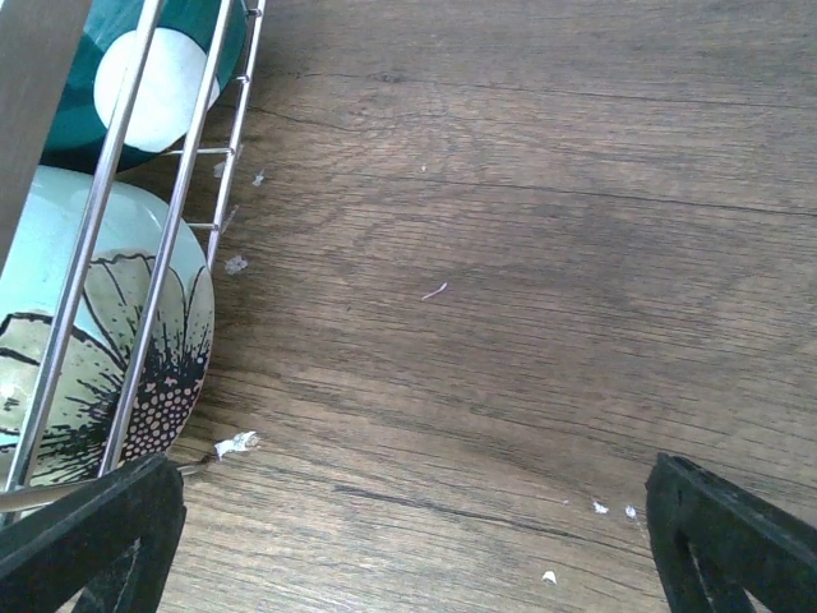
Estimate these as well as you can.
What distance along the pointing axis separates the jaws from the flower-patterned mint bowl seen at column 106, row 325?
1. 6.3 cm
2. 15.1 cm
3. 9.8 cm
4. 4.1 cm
4.

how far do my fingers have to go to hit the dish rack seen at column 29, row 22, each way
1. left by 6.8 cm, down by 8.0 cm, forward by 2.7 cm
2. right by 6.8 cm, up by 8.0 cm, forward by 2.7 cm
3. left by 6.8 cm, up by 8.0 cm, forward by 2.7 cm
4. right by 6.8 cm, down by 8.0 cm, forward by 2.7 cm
3.

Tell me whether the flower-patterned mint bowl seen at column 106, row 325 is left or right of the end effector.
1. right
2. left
2.

